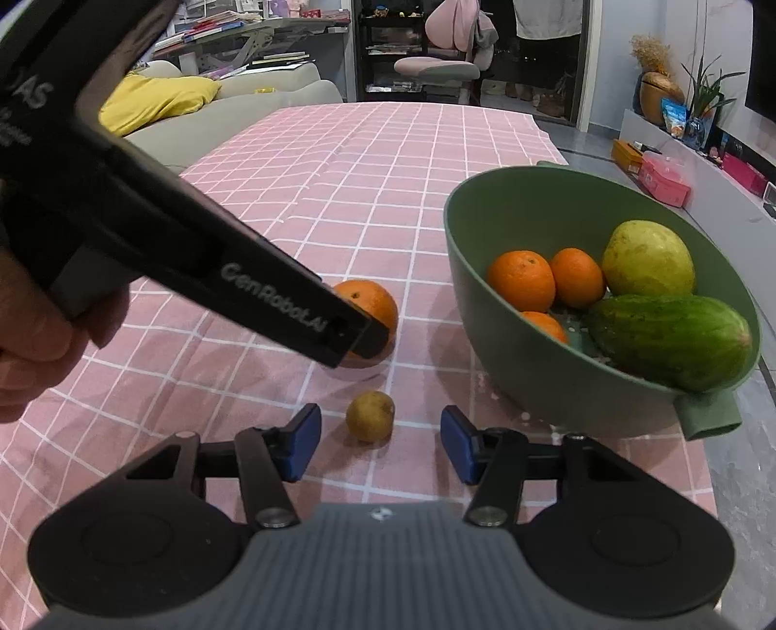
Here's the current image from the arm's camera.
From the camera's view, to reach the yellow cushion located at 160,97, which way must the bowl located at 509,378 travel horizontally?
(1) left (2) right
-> (1) left
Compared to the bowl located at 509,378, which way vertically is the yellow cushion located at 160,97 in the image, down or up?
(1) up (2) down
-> (1) up
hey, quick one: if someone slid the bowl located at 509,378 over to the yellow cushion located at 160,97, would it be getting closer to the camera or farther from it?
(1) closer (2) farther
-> (2) farther
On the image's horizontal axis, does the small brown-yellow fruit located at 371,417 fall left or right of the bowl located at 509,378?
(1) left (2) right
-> (1) left
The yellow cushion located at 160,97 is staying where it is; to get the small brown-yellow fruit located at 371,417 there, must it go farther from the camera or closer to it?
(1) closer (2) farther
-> (2) farther
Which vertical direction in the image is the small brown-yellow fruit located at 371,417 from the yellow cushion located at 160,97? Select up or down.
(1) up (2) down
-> (2) down
